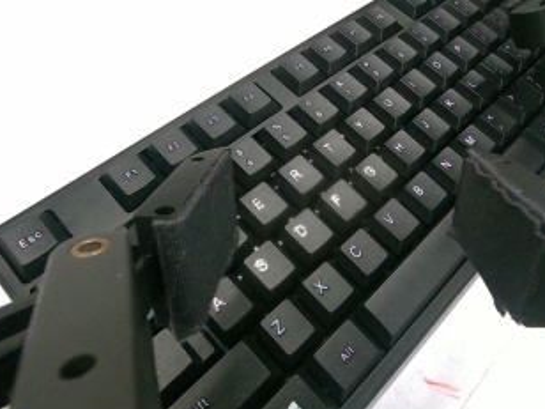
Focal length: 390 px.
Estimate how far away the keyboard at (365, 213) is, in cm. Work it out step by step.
Actual span: about 13.1 cm
Edges: (272, 61), (432, 323)
Apparent span = sqrt((432 - 272)^2 + (323 - 61)^2) = 307 px
Depth = focal length * actual span / apparent span = 390 * 13.1 / 307 = 16.6 cm
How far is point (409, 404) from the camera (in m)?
0.135
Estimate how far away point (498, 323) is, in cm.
15.2
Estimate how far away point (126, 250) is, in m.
0.074
